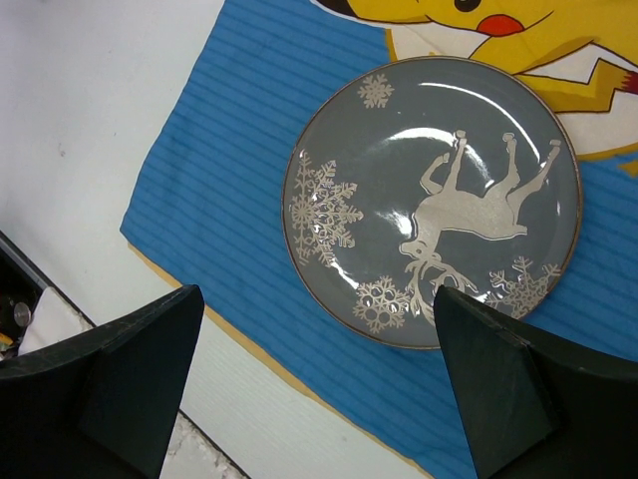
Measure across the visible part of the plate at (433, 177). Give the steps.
Physical span ≈ 21.0 cm
Opposite edges: (288, 249), (572, 150)
Span in pixels = sqrt((572 - 288)^2 + (249 - 150)^2) = 301 px
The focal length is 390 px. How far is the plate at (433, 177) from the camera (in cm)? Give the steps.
Depth = focal length * physical span / span in pixels = 390 * 21.0 / 301 = 27.2 cm
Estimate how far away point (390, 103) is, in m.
0.298
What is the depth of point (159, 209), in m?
0.388
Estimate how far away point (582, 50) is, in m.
0.261
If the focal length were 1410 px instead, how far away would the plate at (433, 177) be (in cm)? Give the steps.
Depth = focal length * physical span / span in pixels = 1410 * 21.0 / 301 = 98.4 cm
